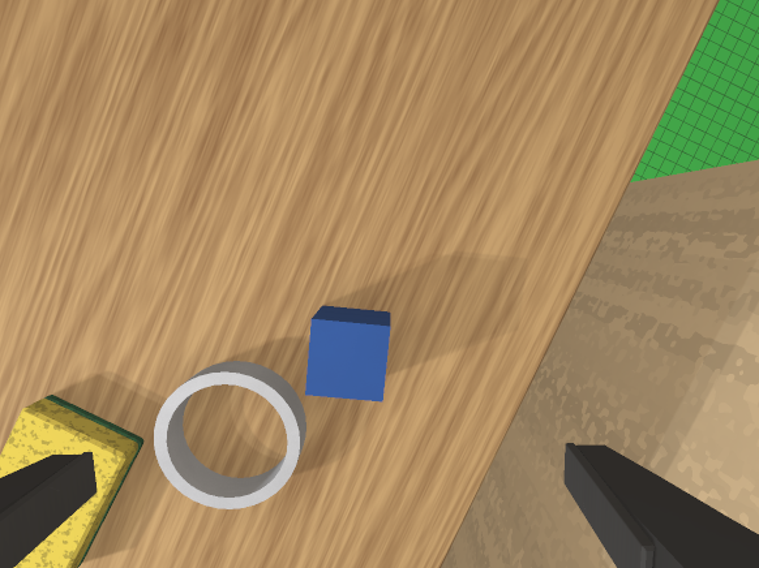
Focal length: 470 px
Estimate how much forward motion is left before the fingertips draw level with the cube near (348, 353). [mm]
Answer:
Around 167 mm to go.
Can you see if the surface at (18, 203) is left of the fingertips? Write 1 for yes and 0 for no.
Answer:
1
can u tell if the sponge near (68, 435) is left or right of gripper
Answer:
For the sponge near (68, 435), it's left.
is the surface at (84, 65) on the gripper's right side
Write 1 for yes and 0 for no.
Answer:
0
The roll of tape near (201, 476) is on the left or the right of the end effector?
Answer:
Should be left.
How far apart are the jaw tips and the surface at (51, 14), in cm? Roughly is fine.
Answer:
34 cm, roughly.
